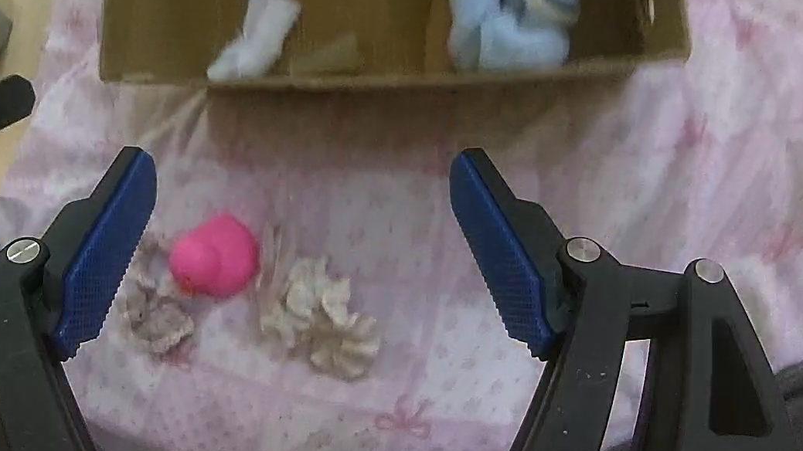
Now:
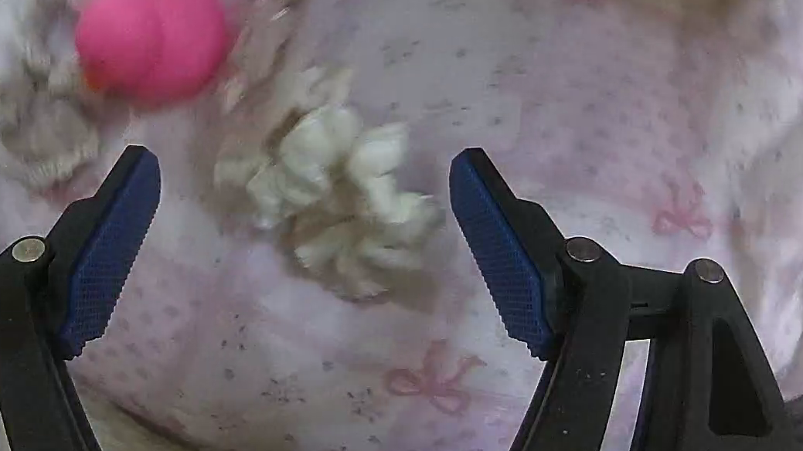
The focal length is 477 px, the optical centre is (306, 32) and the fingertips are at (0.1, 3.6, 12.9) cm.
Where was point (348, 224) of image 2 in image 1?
[332, 335]
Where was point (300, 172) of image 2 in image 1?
[298, 312]
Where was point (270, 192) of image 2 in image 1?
[287, 327]
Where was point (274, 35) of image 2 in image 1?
[273, 243]
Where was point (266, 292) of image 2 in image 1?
[300, 385]
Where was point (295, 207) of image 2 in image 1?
[303, 332]
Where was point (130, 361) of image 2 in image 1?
[226, 443]
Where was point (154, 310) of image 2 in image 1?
[238, 408]
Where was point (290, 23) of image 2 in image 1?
[281, 236]
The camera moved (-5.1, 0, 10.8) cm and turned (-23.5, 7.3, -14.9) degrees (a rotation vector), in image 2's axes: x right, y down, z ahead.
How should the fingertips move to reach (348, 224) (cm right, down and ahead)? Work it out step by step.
Same point in image 1: (332, 335)
Lens distortion: too large to triangulate
Depth by eye: about 11.5 cm
Right of the camera: about 1.1 cm
Down from the camera: about 4.9 cm
Offset = (right, down, depth) - fingertips = (1.1, 4.9, 11.5) - (0.1, 3.6, 12.9) = (1.0, 1.3, -1.4) cm
Between the fingers? yes
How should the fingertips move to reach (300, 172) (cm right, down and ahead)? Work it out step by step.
Same point in image 1: (298, 312)
Lens distortion: too large to triangulate
Depth by eye: about 11.5 cm
Right of the camera = (x - centre x) * depth / focal length = (300 - 306) * 11.5 / 477 = -0.1 cm
Down from the camera = (y - centre y) * depth / focal length = (172 - 32) * 11.5 / 477 = 3.4 cm
Offset = (right, down, depth) - fingertips = (-0.1, 3.4, 11.5) - (0.1, 3.6, 12.9) = (-0.2, -0.2, -1.4) cm
Between the fingers? yes
